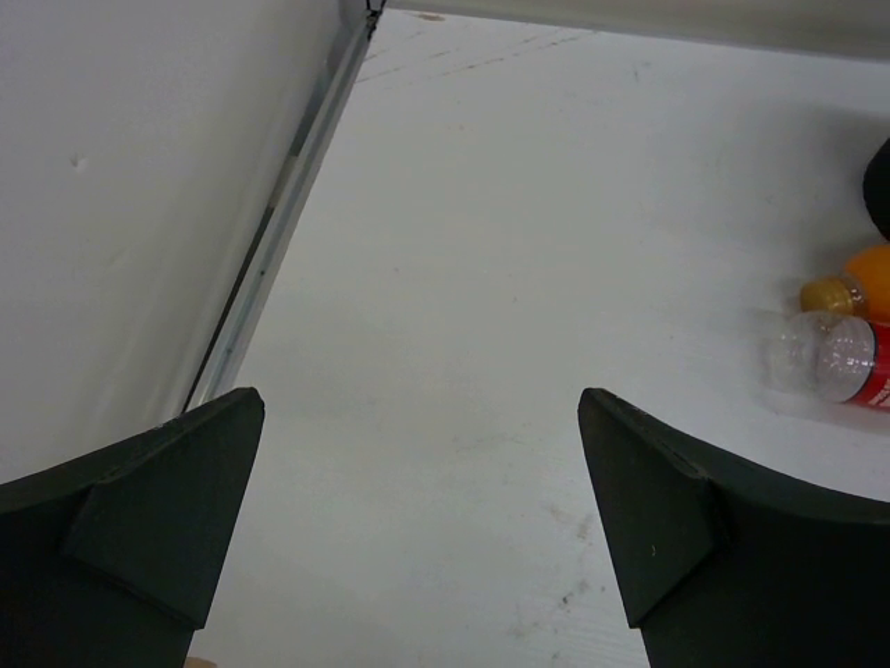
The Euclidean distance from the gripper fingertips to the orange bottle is 41.1 centimeters.
